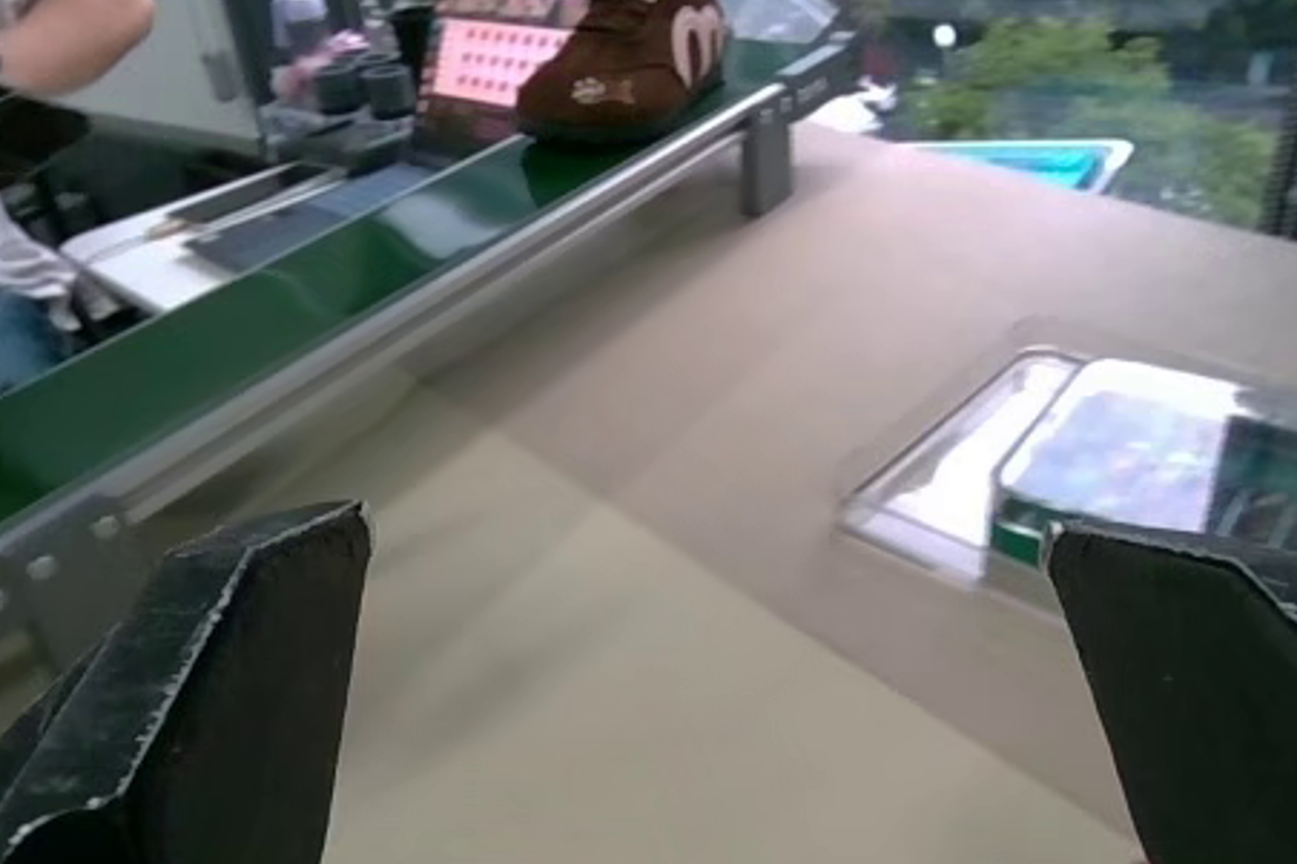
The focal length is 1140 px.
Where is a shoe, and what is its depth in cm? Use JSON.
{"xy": [641, 58], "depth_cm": 61.7}
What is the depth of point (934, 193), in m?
0.713
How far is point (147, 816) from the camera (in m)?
0.059
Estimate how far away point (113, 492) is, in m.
0.371
